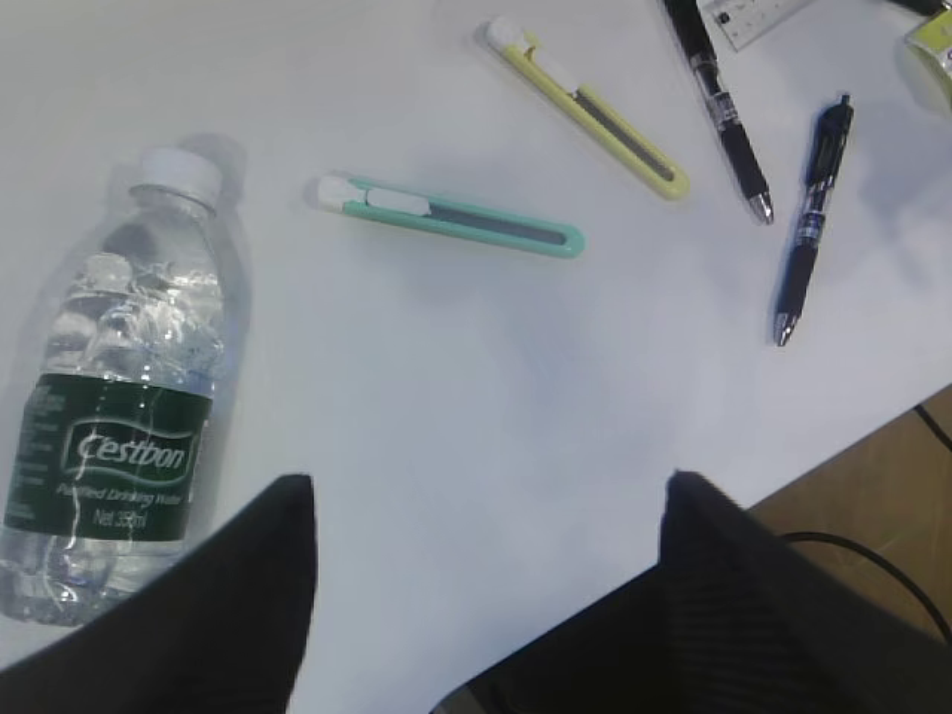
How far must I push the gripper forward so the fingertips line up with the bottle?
about 12.7 centimetres
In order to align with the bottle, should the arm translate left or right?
left
